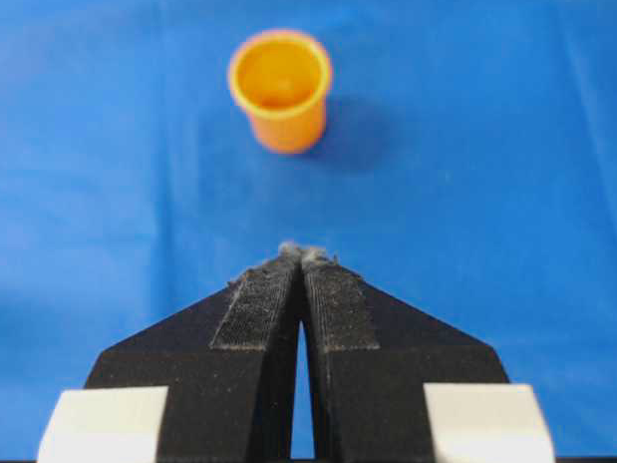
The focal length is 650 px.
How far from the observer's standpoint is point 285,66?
43.8cm

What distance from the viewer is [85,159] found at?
1.485 ft

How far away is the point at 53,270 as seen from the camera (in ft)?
1.390

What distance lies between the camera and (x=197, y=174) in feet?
1.452

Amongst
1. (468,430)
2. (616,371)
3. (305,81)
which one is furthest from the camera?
(305,81)

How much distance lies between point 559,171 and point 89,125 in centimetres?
32.6

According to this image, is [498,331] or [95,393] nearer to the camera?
[95,393]

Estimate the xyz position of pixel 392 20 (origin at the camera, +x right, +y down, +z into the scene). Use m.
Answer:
(0.062, -0.155, 0.480)

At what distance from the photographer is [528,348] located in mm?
386

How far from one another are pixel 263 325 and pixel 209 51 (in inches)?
16.17

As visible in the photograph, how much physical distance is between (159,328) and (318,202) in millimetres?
333

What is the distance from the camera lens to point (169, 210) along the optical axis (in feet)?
1.422

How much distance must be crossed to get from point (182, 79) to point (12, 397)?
24.4 cm

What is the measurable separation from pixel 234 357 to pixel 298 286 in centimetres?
5.6

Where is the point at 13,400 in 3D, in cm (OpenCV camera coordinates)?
(-18.1, 10.4, 39.5)

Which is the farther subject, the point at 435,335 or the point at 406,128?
the point at 406,128

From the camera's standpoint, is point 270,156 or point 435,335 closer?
point 435,335

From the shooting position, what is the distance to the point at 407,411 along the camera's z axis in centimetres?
7.8

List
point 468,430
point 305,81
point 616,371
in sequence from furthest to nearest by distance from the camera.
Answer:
point 305,81, point 616,371, point 468,430

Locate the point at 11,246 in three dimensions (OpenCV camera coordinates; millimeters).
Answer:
(-199, 10, 432)

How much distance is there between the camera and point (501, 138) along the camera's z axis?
0.439m

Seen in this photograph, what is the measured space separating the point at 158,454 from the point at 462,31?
17.74 inches

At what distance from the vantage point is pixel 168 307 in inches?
16.07
